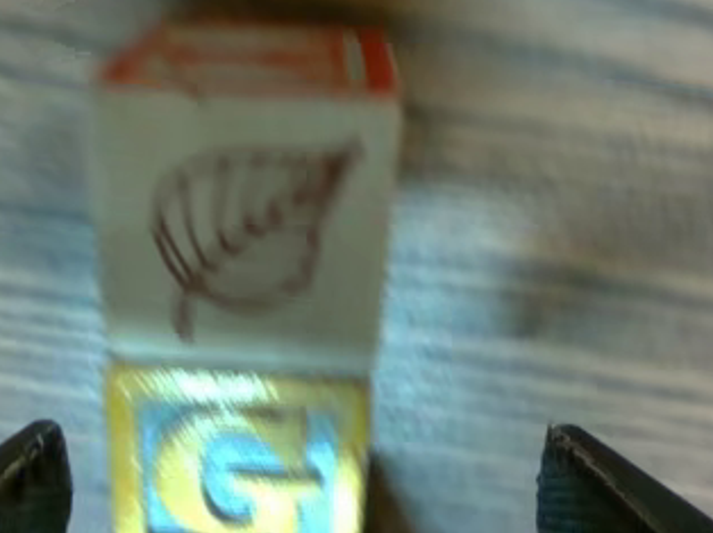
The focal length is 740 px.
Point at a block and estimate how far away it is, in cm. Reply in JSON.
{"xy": [239, 443], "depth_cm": 8.2}
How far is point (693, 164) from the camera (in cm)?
9.9
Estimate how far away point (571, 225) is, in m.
0.10
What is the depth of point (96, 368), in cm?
11.7
